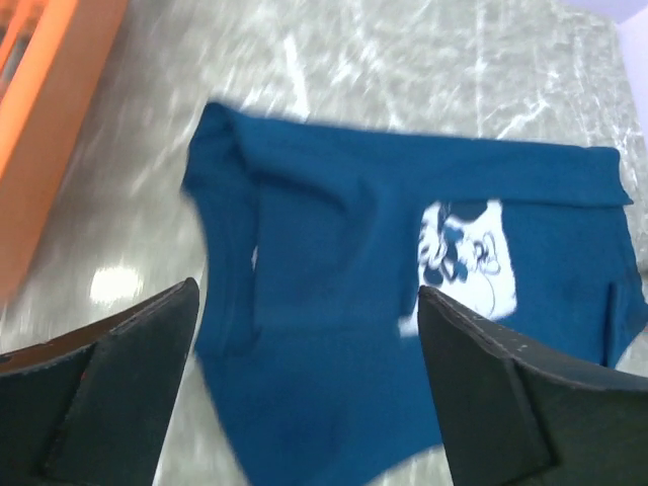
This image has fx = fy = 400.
Between the surface at (208, 324) and the shirt at (324, 233), the greater distance from the camera belongs to the shirt at (324, 233).
In this image, the depth of the surface at (88, 182) is roughly 30.5 centimeters.
The estimated depth of the surface at (346, 43) from the camera is 43.8 centimeters.
The depth of the surface at (84, 69) is 25.0 centimeters.
The surface at (398, 226) is at a depth of 40.4 centimeters.
